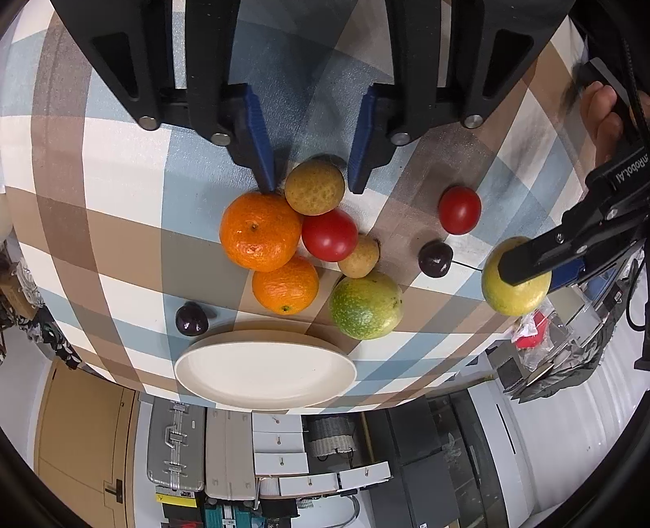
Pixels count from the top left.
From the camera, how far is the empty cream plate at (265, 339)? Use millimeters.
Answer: Roughly 182 mm from the viewpoint.
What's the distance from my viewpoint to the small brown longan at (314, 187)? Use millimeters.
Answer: Looks like 107 mm.
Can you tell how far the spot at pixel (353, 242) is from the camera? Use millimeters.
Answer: I'd estimate 130 mm.
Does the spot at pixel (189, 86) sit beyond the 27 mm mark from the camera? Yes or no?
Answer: Yes
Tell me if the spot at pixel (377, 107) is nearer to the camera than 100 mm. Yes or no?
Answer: Yes
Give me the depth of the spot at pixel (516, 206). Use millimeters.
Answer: It's 162 mm away.
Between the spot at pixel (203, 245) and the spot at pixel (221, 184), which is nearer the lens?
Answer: That would be the spot at pixel (221, 184).
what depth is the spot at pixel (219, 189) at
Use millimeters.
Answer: It's 128 mm away.
